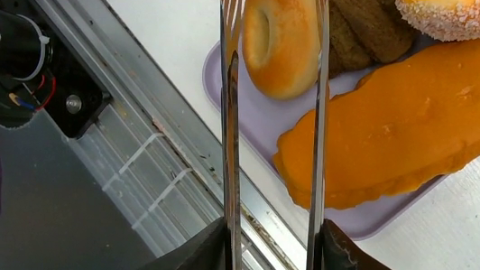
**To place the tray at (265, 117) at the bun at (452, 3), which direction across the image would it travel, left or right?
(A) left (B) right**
B

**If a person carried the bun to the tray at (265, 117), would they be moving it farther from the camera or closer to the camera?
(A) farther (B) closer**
A

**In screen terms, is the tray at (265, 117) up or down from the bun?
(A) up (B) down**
B

